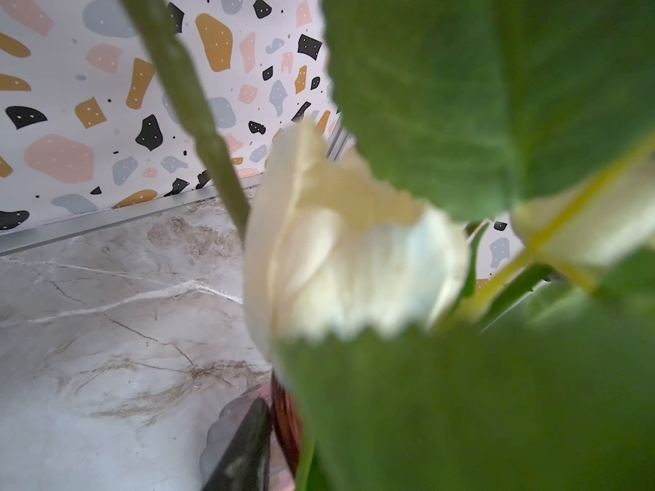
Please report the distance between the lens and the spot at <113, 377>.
235 mm

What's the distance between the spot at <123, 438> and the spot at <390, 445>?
262 mm

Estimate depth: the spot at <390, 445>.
64 mm

